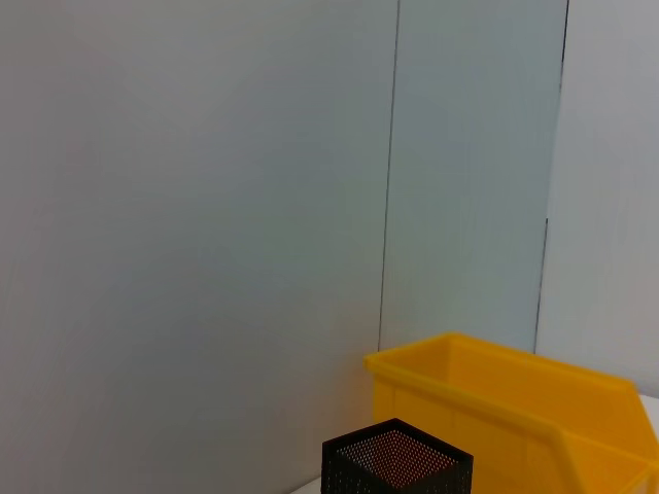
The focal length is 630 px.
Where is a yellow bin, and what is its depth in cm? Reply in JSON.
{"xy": [546, 426], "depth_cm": 44.9}
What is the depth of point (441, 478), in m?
0.39
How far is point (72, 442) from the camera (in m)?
0.41
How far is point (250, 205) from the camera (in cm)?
48.9
